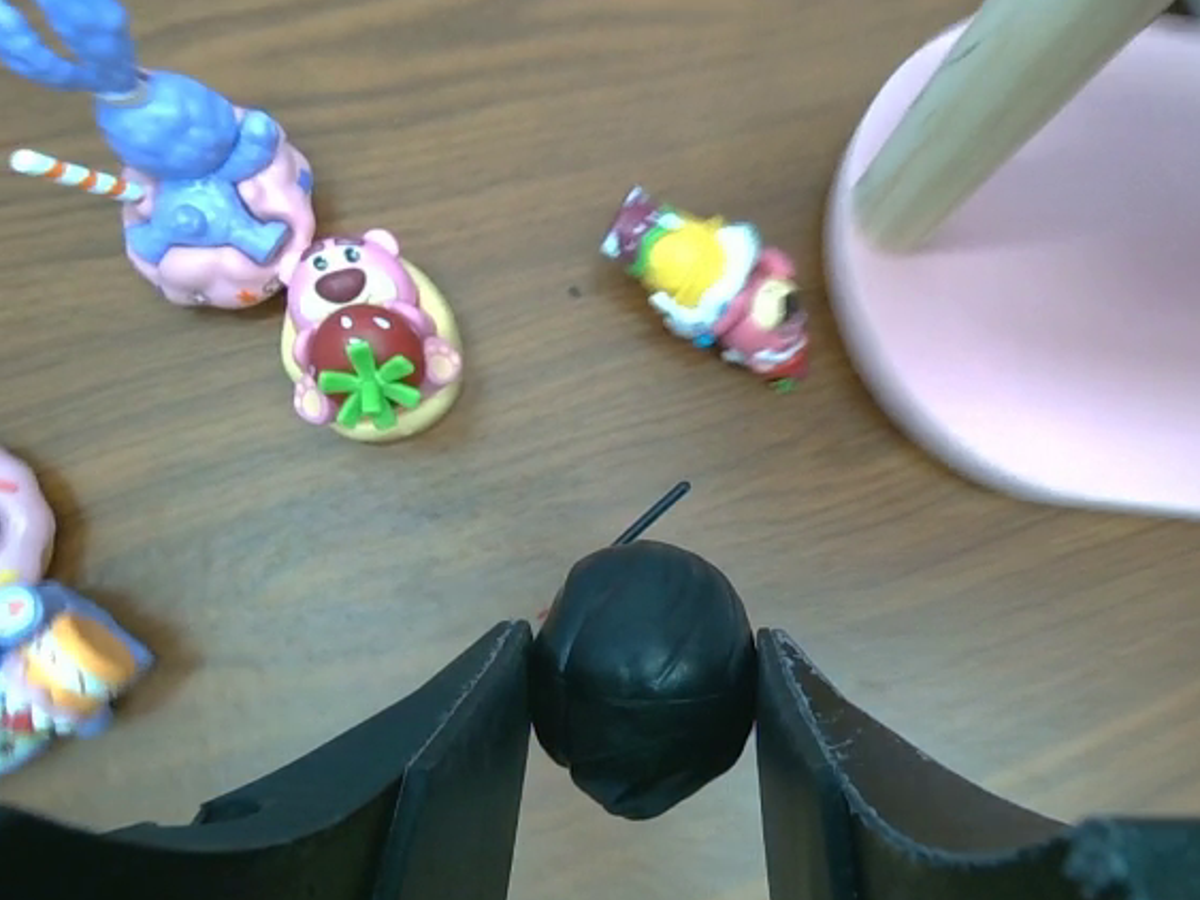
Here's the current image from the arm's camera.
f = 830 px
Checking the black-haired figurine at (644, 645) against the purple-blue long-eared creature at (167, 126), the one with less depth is the black-haired figurine.
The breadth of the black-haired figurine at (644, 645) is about 4 centimetres.
